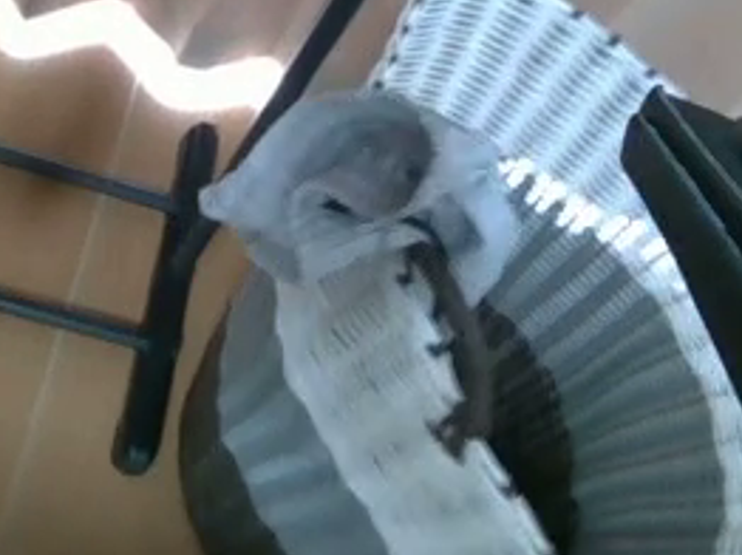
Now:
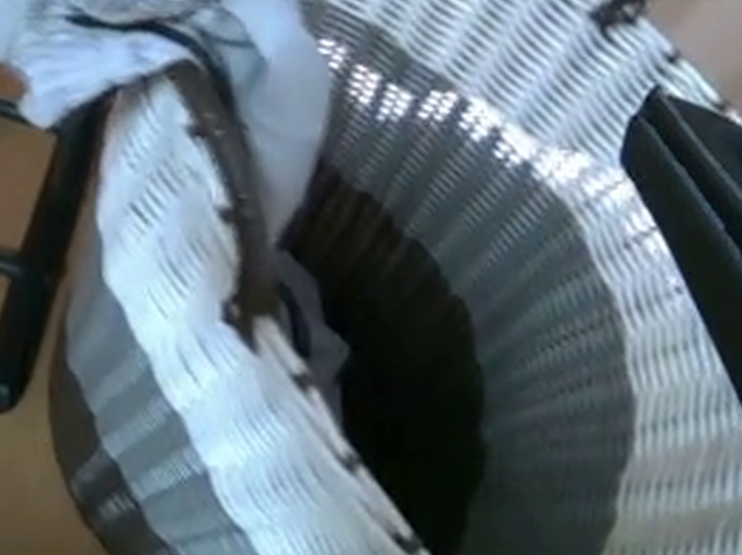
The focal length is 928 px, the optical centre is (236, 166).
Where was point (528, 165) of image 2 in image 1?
[620, 261]
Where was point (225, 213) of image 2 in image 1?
[439, 349]
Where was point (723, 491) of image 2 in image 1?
out of view
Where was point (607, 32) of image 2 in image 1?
hidden
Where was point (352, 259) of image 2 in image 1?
hidden
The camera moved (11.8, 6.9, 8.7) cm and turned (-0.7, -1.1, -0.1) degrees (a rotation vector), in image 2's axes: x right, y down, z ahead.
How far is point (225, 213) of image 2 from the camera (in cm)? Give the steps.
In image 1: (439, 349)
Lens distortion: small
Corrected for the turn = (439, 349) rotated by (0.7, 1.1, 0.1) degrees = (457, 338)
Disparity in x = 457 − 225 = 232 px
Pixels from centre = 457 − 236 = 221 px
Depth = (focal length × move right − pixels from centre × move ahead) / disparity = (928 × 11.8 − 221 × 8.7) / 232 = (10950.4 − 1922.7) / 232 = 9027.7 / 232 = 38.9 cm
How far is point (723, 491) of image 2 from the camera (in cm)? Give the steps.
In image 1: out of view, so can't triangulate
Depth ≈ 47.8 cm
